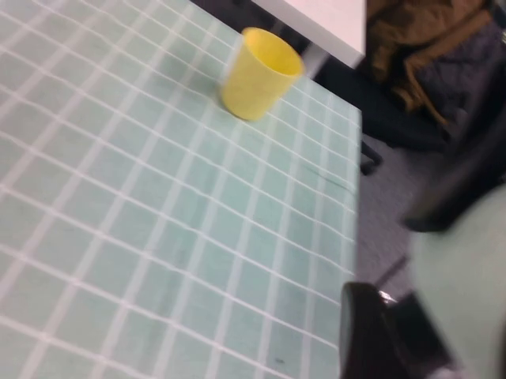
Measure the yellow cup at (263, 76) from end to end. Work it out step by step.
Actual size ≈ 10.1 cm
Edges: (248, 119), (278, 37)
Size in the image = √((278 − 248)² + (119 − 37)²) = 87 px
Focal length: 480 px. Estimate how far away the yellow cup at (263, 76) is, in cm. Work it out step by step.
Depth = focal length × actual size ÷ size in the image = 480 × 10.1 ÷ 87 = 55.7 cm
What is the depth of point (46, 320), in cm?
32.4
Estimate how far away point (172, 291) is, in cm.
38.6
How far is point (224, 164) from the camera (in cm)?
51.1
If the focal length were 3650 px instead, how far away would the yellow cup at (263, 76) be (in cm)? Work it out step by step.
Depth = focal length × actual size ÷ size in the image = 3650 × 10.1 ÷ 87 = 423.7 cm
